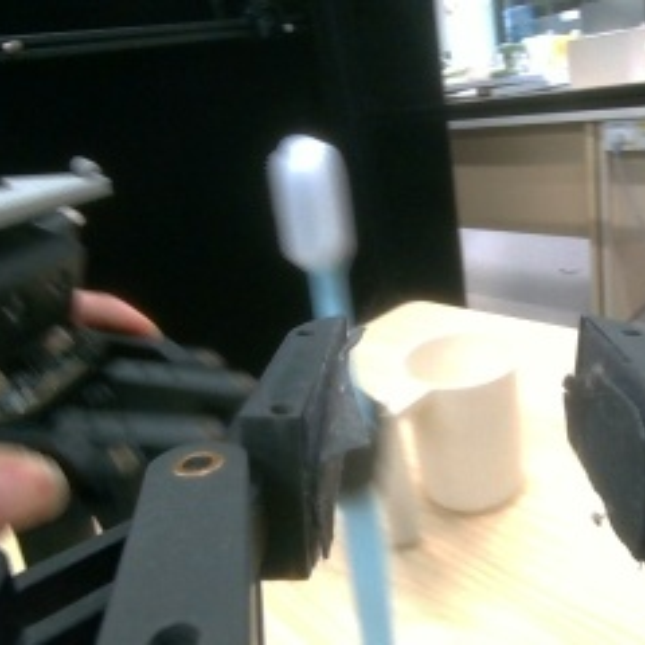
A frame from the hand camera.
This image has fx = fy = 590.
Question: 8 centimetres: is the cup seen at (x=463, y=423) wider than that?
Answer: No

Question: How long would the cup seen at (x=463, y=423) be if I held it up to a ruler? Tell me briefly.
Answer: It measures roughly 10.9 centimetres.

